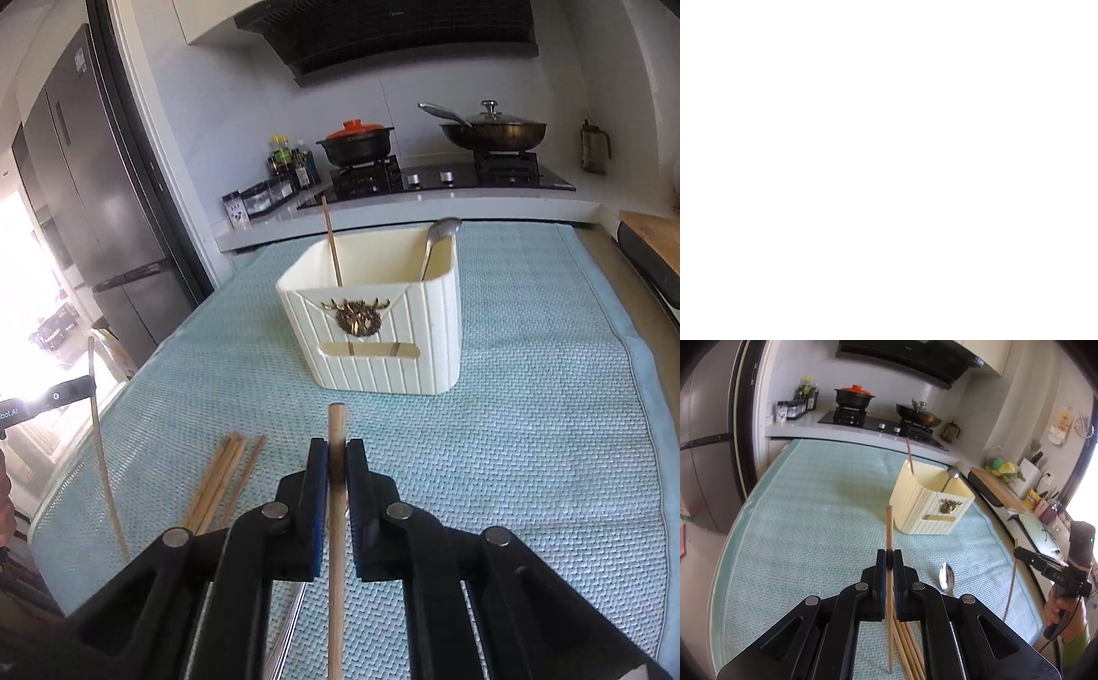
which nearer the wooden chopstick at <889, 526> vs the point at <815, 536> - The wooden chopstick at <889, 526>
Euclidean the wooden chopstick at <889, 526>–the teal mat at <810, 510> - 0.251 m
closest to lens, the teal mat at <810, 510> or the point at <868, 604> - The point at <868, 604>
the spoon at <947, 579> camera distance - 0.280 m
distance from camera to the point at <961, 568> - 0.332 m
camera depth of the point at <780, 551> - 0.237 m
